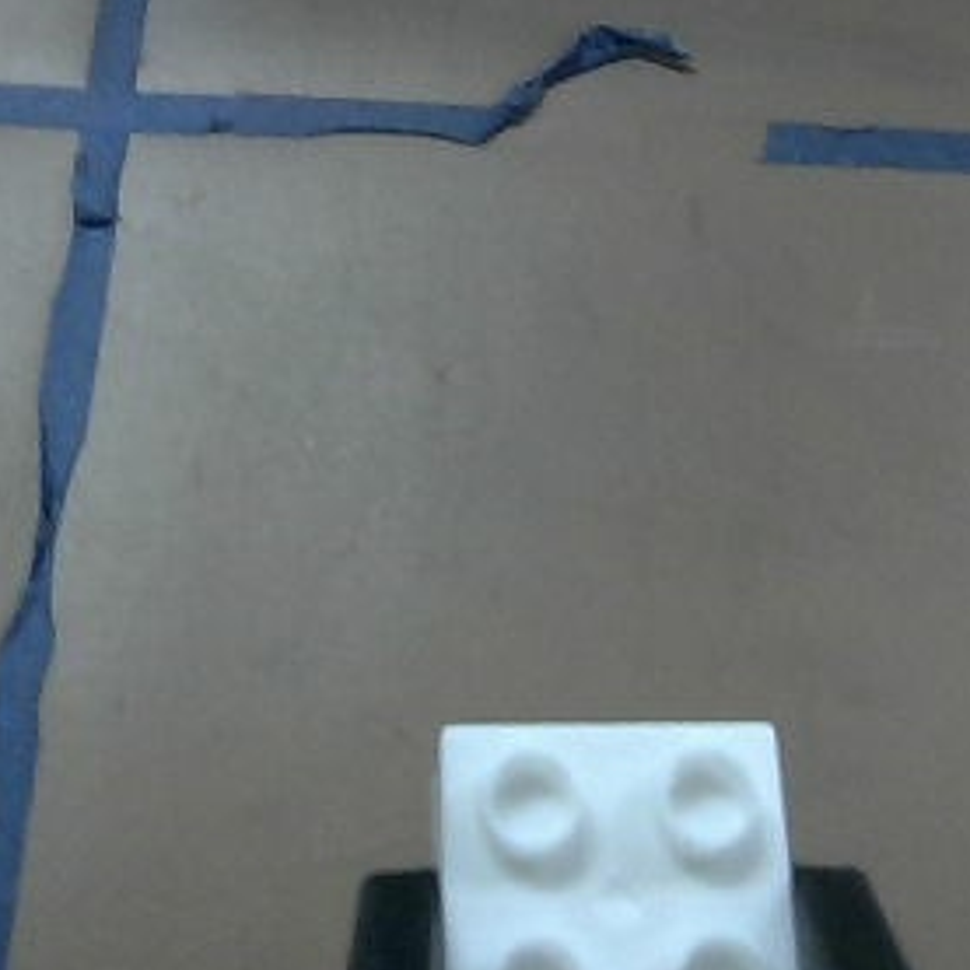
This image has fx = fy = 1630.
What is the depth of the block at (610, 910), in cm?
14.7
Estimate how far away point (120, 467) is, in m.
0.30
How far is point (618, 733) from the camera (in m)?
0.15
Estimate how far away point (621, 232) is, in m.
0.33
